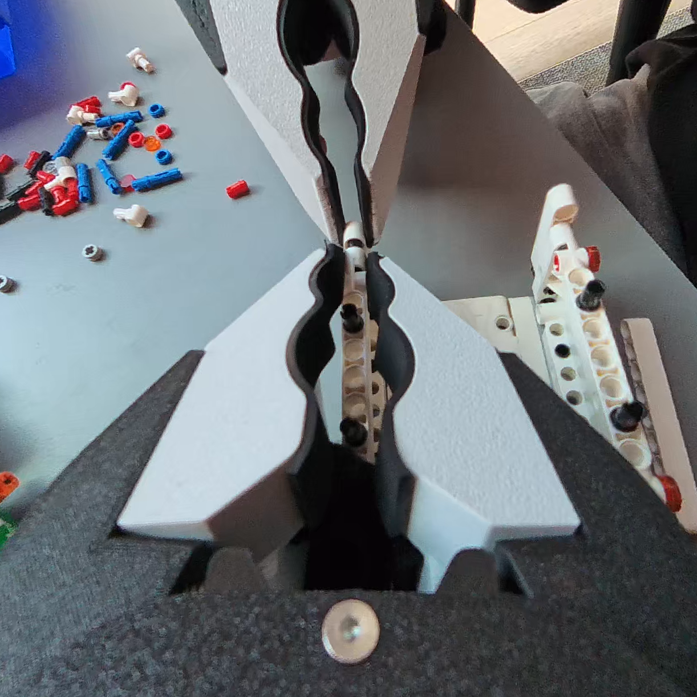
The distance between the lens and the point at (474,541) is 67 mm.
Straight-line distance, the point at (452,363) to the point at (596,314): 60 mm.
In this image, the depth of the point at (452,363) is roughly 94 mm.
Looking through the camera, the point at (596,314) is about 127 mm away.
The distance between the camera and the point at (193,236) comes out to 213 mm.
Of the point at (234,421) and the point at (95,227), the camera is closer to the point at (234,421).
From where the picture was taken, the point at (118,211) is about 217 mm away.
